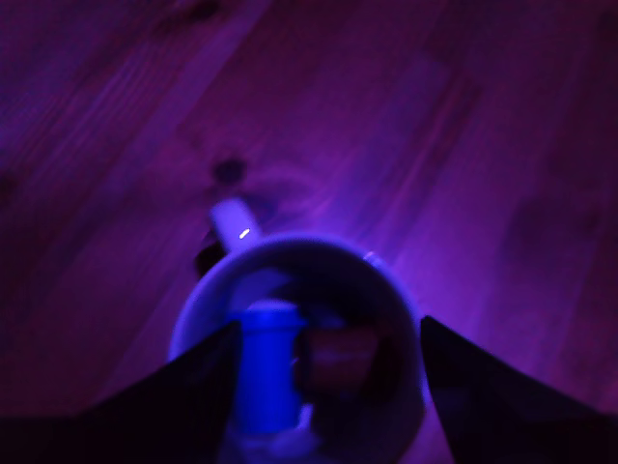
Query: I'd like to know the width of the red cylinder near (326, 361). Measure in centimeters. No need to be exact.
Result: 3 centimetres
